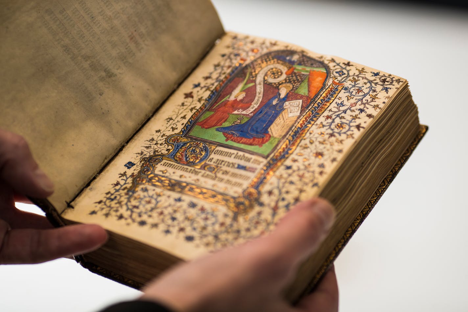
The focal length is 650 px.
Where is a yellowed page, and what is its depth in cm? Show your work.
Location: (233, 171)
Endpoints: (74, 220), (371, 68)
Apparent size = √((371 - 74)² + (220 - 68)²) = 334 px
Real size ≈ 18.5 cm
Depth = focal length × real size / apparent size = 650 × 18.5 / 334 = 36.0 cm
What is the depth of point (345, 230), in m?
0.36
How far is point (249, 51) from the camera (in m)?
0.43
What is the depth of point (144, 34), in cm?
40.7
